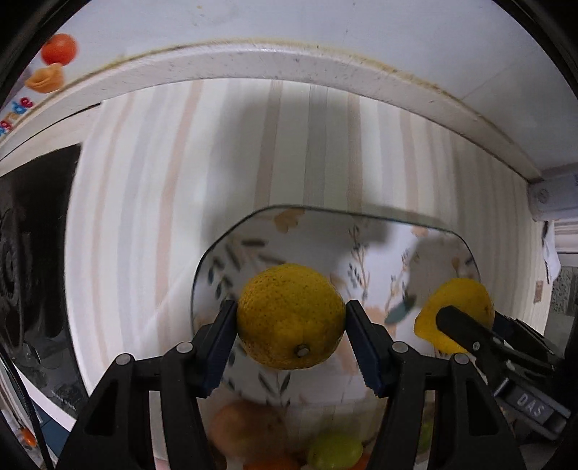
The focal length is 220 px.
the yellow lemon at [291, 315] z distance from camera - 4 inches
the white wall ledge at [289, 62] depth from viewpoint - 6 inches
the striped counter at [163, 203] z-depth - 7 inches
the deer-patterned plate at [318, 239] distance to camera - 7 inches
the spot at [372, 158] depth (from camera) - 7 inches
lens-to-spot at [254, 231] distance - 6 inches
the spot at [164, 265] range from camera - 6 inches
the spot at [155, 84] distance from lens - 6 inches
